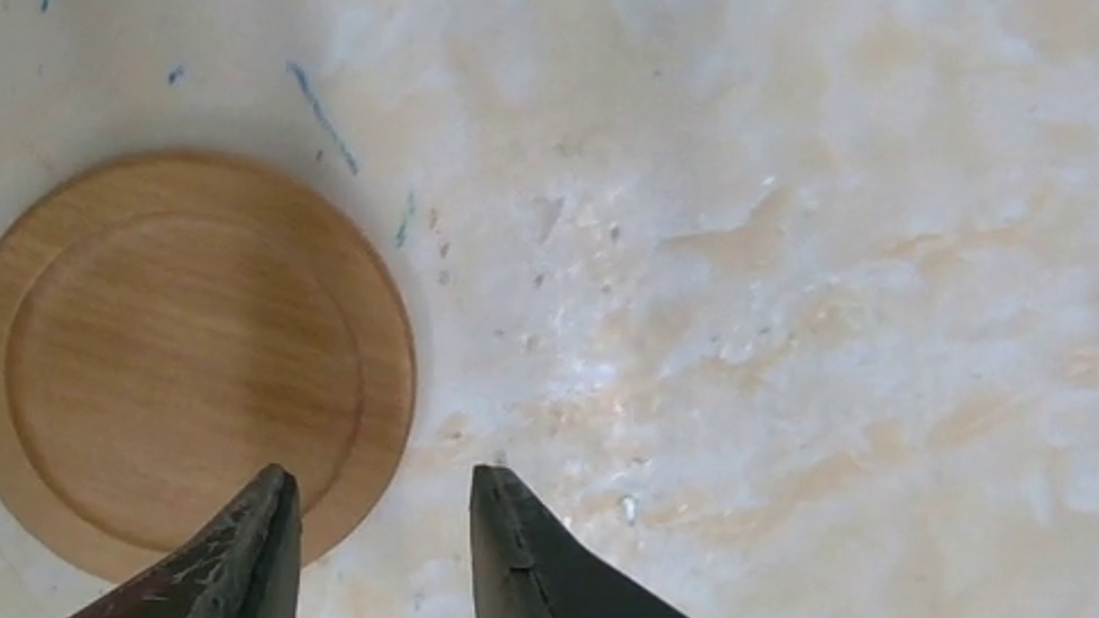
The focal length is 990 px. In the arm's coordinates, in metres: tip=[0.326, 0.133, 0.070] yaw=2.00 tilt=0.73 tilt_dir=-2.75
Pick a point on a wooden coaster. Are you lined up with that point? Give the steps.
Wooden coaster: at (185, 328)
Going straight down, the gripper lands at: (385, 413)
Gap right in the image: about -0.039 m
Gap up in the image: about 0.018 m
Image right, in the arm's axes = (cos(yaw), sin(yaw)) = (cos(2.00), sin(2.00)) = (-0.416, 0.909)
Image up, in the arm's axes = (-sin(yaw), cos(yaw)) = (-0.909, -0.416)
Move = gap right * image right + gap up * image up = -0.039 * (-0.416, 0.909) + 0.018 * (-0.909, -0.416) = (0.000, -0.043) m
New position = tip + move = (0.326, 0.133) + (0.000, -0.043) = (0.326, 0.090) m
Length of the move = sqrt(0.000^2 + (-0.043)^2) = 0.043 m
Lined up (within 0.02 m)? 0.043 >= 0.02, so no
